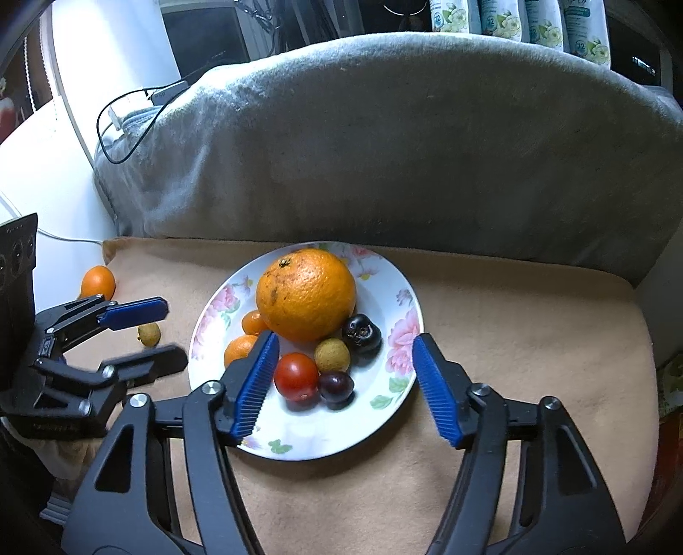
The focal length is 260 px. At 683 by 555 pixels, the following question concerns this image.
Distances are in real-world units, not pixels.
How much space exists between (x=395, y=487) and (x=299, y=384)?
0.091m

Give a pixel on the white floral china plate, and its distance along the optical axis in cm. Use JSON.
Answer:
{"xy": [397, 294], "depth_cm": 18.4}

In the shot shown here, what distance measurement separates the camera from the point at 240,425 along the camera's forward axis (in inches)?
2.51

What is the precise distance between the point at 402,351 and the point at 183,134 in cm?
26.9

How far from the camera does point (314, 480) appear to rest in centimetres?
12.6

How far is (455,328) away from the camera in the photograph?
0.176 metres

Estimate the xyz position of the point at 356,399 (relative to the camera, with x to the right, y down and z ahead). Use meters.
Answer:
(0.008, 0.080, 0.149)

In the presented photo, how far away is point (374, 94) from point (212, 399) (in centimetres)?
17.4

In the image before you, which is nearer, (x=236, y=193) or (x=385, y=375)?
(x=385, y=375)

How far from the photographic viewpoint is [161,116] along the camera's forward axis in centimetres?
19.7

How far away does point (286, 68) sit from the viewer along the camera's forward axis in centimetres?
13.8

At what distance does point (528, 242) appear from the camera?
0.175 meters

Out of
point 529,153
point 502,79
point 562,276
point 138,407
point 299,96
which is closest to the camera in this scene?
point 138,407

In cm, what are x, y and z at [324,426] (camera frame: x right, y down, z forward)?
(-1.1, 9.4, 13.8)

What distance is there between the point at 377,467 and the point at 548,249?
0.686ft

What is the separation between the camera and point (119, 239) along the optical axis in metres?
0.367

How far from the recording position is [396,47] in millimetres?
112

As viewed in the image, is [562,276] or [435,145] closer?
[435,145]
